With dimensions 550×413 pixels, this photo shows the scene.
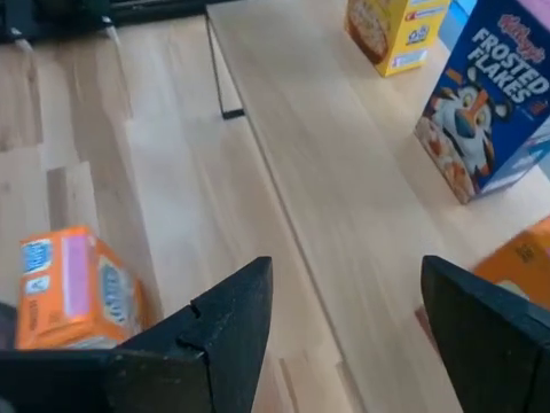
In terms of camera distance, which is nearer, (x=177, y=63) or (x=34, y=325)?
(x=34, y=325)

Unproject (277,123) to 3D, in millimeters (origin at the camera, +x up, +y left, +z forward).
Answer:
(62, -3, 281)

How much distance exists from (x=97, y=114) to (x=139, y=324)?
10.67 inches

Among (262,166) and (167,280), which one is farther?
(262,166)

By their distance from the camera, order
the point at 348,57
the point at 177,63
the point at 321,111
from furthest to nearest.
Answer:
the point at 177,63 > the point at 348,57 > the point at 321,111

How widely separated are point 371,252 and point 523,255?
12.1cm

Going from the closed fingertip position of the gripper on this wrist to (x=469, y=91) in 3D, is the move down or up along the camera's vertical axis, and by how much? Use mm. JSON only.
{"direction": "up", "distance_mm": 87}

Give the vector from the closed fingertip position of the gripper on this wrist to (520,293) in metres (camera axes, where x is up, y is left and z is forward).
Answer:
(-0.011, -0.062, 0.012)

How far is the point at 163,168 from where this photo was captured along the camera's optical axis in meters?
0.44

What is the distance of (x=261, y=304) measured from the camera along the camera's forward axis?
0.298 feet

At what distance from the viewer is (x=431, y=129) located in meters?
0.26

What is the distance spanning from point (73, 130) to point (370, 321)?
0.41 metres

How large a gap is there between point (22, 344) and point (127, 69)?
0.39m

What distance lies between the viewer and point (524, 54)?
0.17 metres

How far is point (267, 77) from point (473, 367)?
0.27 metres

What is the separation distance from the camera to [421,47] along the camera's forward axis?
289mm

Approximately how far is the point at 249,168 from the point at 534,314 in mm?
390

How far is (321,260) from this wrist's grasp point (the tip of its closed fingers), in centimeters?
12.3

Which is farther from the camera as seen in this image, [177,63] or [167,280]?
[177,63]

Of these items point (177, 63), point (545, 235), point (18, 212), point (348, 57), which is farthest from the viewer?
point (177, 63)

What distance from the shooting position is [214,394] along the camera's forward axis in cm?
6.5

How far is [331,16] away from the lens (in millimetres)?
343

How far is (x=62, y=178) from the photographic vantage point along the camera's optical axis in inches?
16.92

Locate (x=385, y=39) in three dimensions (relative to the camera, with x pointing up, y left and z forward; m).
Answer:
(0.131, -0.087, 0.283)

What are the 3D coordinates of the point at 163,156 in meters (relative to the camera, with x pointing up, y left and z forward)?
(0.057, 0.127, 0.446)

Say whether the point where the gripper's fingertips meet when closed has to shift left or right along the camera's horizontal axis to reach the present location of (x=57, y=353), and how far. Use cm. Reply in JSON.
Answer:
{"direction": "left", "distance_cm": 4.4}

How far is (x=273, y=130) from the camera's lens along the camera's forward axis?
27.8 centimetres
